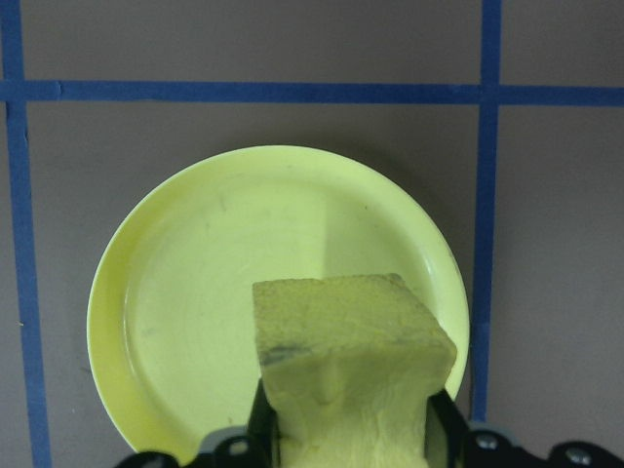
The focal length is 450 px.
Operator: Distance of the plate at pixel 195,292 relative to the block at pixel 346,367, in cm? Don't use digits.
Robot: twelve centimetres
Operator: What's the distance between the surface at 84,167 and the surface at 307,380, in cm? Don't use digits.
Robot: seventeen centimetres
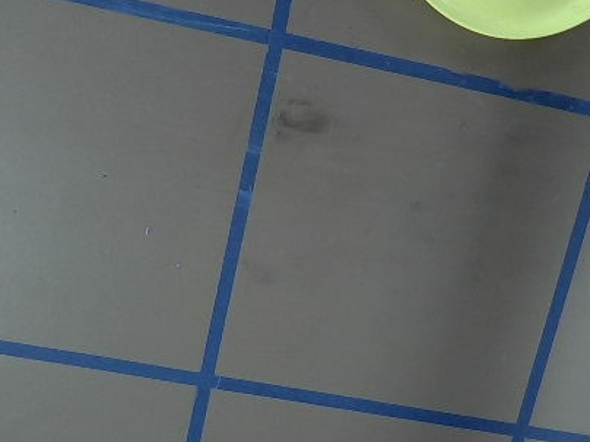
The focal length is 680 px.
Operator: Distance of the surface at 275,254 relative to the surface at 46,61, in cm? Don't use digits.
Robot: nineteen centimetres
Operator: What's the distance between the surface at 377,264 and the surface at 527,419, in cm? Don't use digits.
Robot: seventeen centimetres
